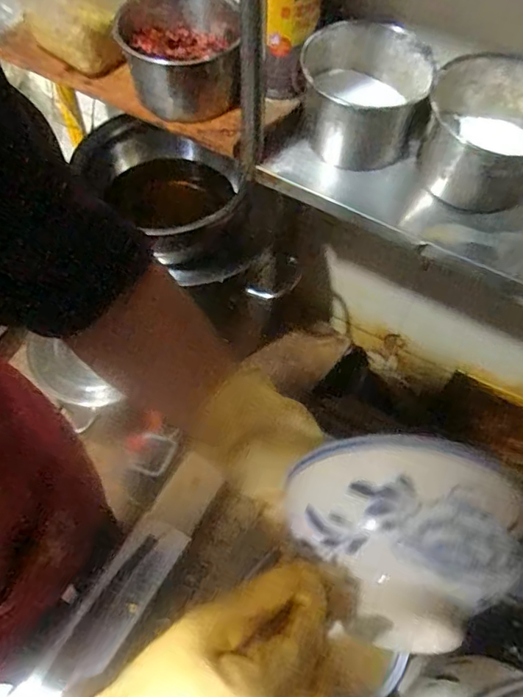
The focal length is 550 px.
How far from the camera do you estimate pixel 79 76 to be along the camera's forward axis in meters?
0.804

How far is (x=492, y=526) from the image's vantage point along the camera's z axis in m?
0.340

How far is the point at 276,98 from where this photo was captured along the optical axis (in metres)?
0.788

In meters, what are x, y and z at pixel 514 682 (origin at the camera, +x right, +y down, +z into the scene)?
(0.231, 0.305, 0.497)

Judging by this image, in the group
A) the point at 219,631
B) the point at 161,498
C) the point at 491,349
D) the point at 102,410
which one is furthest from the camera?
the point at 102,410

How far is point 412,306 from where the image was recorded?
118.6cm

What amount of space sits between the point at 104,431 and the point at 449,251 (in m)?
0.871

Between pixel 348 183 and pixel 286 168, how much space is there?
0.089m

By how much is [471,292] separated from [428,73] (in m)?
0.459

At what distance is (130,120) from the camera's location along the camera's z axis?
0.931 metres

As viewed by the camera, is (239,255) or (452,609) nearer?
(452,609)

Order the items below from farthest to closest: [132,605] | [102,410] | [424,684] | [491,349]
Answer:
[102,410], [491,349], [132,605], [424,684]

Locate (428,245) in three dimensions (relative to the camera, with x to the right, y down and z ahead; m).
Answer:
(0.222, -0.137, 0.722)

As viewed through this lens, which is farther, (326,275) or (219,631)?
(326,275)

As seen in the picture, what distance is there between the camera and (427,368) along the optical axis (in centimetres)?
132.9

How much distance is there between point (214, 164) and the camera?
3.241ft

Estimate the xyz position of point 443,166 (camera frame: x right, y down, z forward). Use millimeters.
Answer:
(233, -233, 693)

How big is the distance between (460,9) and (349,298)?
642 mm

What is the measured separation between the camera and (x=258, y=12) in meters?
0.614

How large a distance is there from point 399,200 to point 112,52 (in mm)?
446

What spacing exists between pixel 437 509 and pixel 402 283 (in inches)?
33.84

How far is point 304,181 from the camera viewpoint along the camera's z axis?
758mm
